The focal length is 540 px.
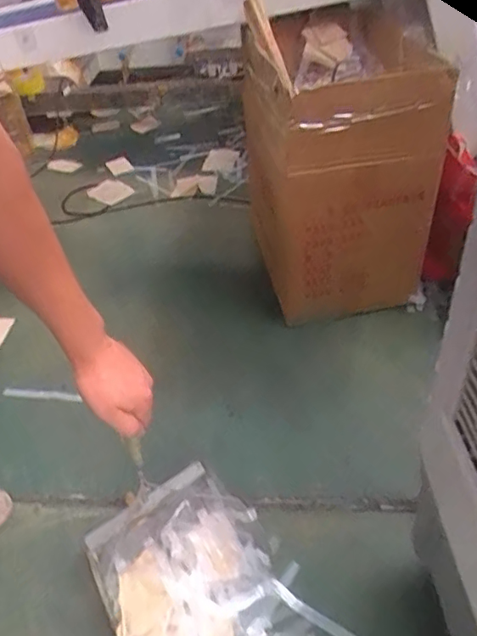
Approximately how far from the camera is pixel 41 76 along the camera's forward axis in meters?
2.081

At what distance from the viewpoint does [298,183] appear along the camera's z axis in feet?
3.777

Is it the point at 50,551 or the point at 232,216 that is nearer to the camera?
the point at 50,551

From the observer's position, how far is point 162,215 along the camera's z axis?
1.724 meters

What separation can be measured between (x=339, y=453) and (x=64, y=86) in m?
1.725

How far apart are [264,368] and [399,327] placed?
38.2 cm

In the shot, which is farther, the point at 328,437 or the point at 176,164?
the point at 176,164

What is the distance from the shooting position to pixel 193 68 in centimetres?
208.5

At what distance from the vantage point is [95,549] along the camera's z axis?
0.951m

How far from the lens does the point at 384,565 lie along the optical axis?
93.6 centimetres

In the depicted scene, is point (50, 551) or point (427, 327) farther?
point (427, 327)

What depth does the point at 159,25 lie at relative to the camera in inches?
50.85

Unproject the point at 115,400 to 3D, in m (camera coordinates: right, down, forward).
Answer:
(-0.124, 0.083, 0.551)

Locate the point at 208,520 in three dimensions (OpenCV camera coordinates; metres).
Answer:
(-0.056, 0.372, 1.004)

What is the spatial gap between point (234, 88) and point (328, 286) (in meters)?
1.121

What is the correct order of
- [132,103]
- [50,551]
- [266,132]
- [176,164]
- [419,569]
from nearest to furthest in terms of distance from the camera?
[419,569], [50,551], [266,132], [176,164], [132,103]

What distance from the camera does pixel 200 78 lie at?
6.793 feet

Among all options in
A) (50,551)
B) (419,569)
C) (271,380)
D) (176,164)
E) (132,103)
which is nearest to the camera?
(419,569)

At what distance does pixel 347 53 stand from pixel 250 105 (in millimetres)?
243

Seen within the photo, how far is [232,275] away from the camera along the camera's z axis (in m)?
1.544

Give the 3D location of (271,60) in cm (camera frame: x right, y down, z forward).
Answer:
(6.9, -54.0, 113.8)

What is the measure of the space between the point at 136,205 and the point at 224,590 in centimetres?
121.1

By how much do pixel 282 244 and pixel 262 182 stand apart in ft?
0.496
